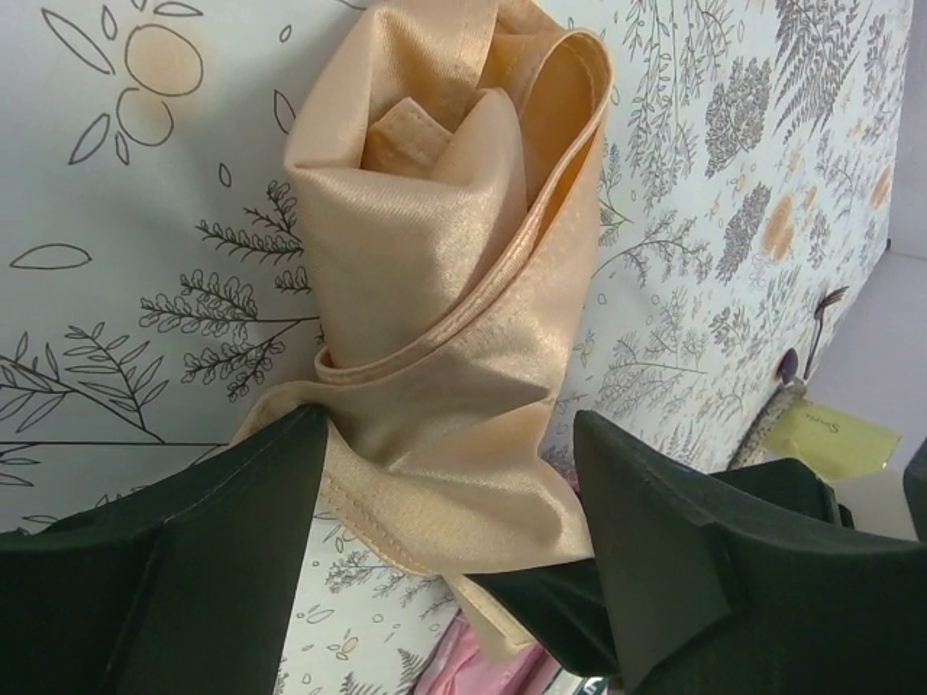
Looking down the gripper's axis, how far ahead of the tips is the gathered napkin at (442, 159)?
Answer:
Approximately 2.8 cm
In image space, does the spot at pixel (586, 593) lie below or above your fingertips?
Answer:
Below
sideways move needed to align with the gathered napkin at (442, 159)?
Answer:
0.1 cm left
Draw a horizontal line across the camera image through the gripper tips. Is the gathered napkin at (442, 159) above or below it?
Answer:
Above
